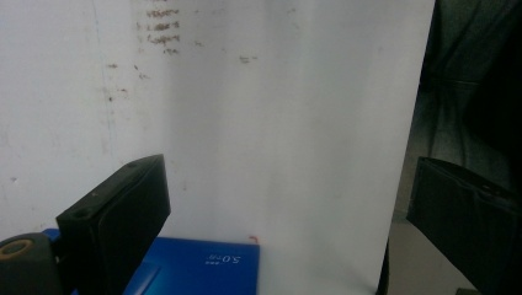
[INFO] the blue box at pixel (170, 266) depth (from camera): 25.5 cm
